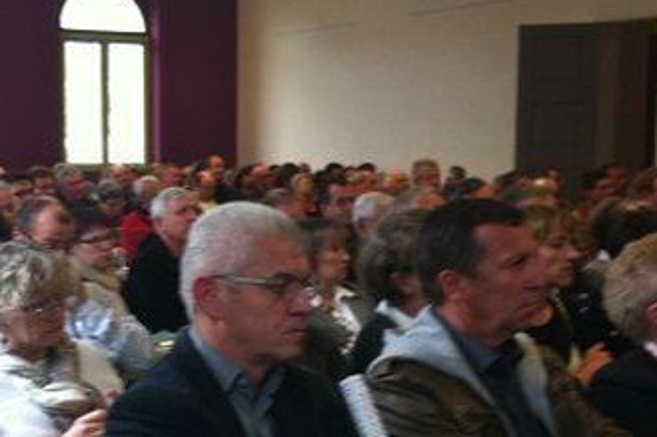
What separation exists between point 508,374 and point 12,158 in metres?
14.3

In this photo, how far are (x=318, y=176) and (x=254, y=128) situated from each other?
22.4ft

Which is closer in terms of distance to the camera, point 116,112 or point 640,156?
point 640,156

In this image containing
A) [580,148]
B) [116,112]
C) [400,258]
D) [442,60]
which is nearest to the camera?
[400,258]

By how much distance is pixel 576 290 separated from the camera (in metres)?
4.61

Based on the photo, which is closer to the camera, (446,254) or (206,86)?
(446,254)

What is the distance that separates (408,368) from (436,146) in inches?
475

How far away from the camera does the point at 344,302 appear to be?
4559mm

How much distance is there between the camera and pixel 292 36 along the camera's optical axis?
55.2 ft

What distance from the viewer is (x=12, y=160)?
15734 mm

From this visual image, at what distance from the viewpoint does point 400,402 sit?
229 centimetres

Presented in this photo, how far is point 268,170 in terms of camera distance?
11.6 meters

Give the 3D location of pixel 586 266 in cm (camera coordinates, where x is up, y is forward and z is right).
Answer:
(-21, 477, 112)

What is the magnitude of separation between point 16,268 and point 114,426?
3.59ft

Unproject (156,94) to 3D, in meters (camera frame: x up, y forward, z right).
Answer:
(2.02, 17.18, -2.79)

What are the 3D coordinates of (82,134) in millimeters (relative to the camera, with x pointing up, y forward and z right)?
(1332, 16608, -3885)

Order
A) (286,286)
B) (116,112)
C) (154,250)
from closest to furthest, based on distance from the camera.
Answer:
(286,286) → (154,250) → (116,112)

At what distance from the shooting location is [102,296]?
4149mm

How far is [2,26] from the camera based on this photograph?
1550cm

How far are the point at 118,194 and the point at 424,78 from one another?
21.7ft

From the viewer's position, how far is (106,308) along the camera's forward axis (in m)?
4.00

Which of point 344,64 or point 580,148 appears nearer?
point 580,148

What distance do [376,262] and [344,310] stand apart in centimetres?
93
